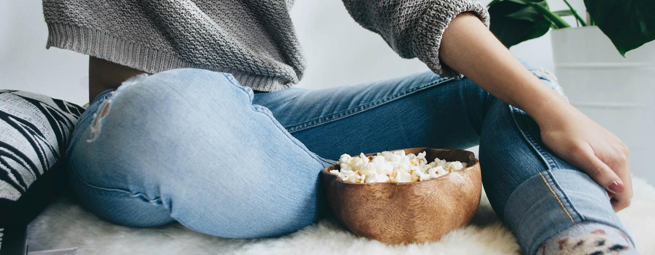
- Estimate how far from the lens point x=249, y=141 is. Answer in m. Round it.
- roughly 0.61 metres
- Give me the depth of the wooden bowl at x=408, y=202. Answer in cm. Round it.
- roughly 60 centimetres
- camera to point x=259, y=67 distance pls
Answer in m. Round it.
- roughly 0.90 metres
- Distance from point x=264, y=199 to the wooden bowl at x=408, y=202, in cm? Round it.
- roughly 16 centimetres
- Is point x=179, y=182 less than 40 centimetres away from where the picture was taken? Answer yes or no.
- no
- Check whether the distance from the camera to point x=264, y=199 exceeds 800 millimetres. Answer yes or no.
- no
